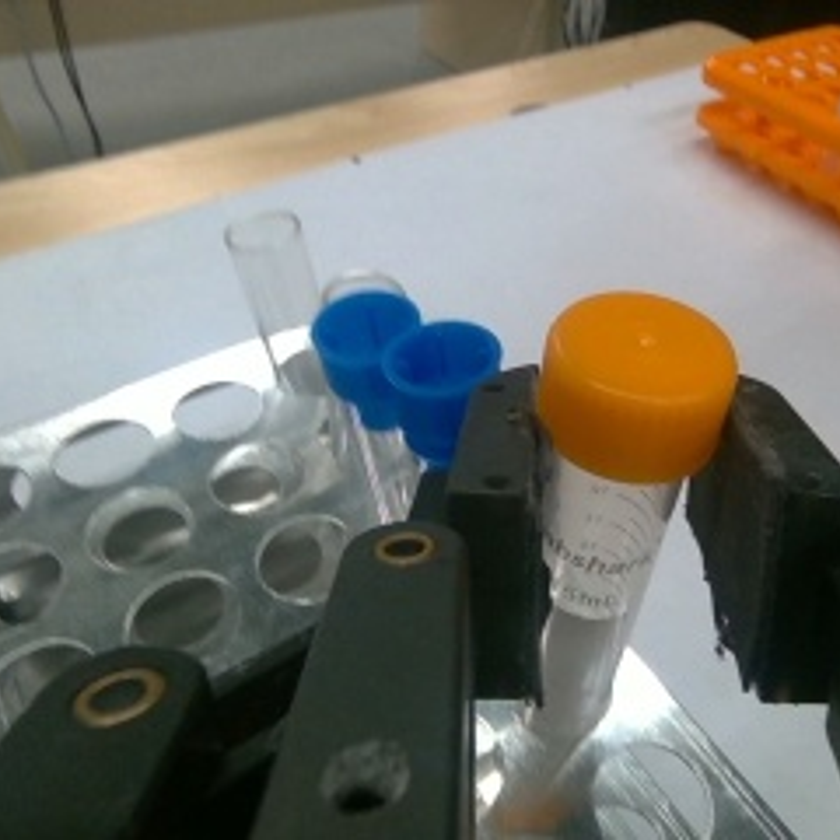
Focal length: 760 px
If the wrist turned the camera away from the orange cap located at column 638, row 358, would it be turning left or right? left
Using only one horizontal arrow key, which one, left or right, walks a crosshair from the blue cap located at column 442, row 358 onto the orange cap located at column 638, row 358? right
